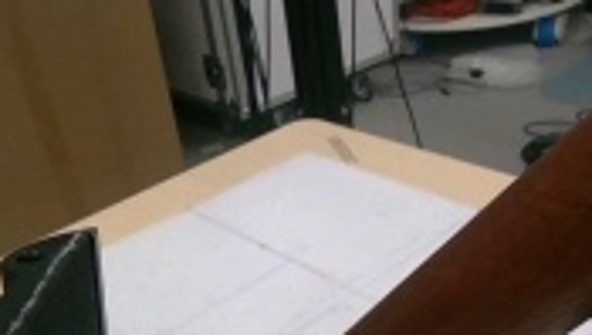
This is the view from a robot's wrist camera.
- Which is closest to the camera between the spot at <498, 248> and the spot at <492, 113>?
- The spot at <498, 248>.
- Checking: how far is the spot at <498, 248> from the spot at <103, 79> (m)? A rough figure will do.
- 2.0 metres.
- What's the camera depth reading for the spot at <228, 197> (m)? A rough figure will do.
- 0.6 metres.
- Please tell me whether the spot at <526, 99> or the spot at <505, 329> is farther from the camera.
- The spot at <526, 99>.
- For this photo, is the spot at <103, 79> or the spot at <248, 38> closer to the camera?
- The spot at <248, 38>.
